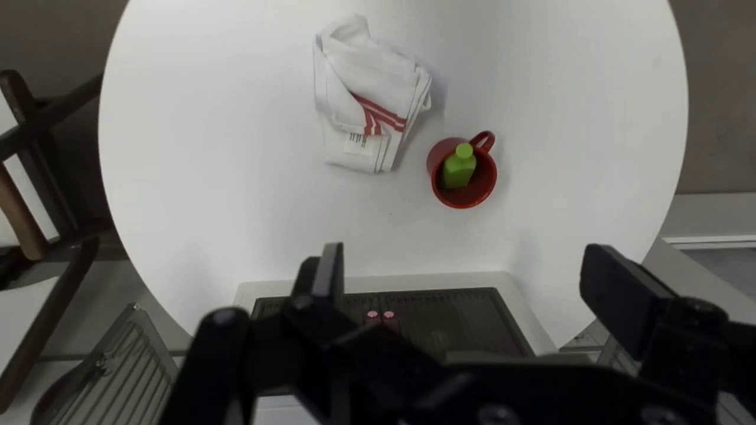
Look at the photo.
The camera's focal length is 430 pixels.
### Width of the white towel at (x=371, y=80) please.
6.2 inches

